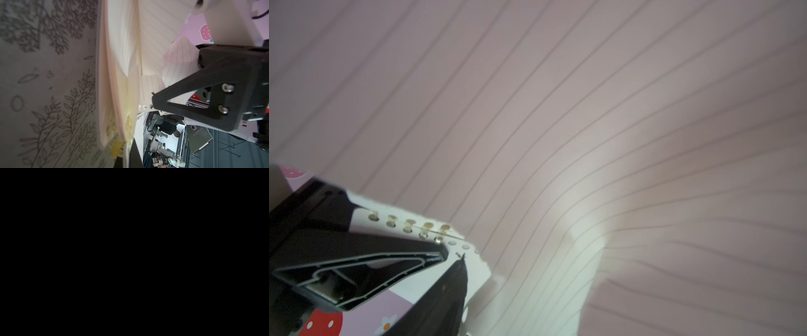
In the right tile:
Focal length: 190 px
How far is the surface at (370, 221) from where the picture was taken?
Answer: 10.9 cm
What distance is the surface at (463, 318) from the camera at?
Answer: 14.0 cm
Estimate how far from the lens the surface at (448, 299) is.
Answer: 7.4 cm
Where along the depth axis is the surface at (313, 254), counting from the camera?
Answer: 10.1 cm
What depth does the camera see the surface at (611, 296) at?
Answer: 8.6 cm
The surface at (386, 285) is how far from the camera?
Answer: 13.1 cm
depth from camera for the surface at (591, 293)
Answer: 9.0 cm
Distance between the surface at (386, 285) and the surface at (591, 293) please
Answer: 13.9 cm
